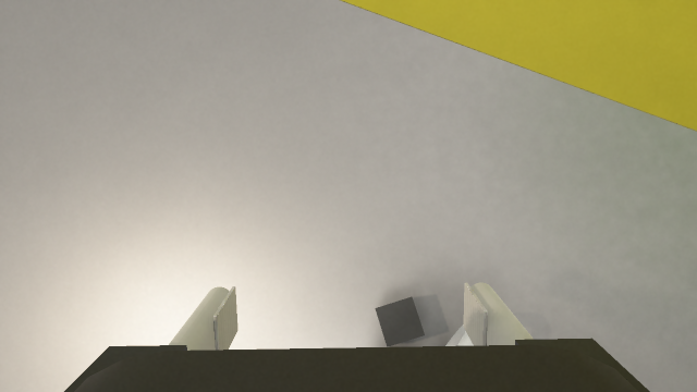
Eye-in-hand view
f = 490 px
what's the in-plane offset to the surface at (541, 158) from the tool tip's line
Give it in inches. 5.9 inches right, 1.1 inches up.
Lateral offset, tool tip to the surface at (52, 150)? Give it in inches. 10.4 inches left.
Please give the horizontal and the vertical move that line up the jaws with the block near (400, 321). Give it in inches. 1.4 inches right, 3.2 inches down.
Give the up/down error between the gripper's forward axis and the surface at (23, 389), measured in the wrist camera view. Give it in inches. 6.2 inches down.
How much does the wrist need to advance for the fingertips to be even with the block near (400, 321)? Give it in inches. About 6.7 inches.
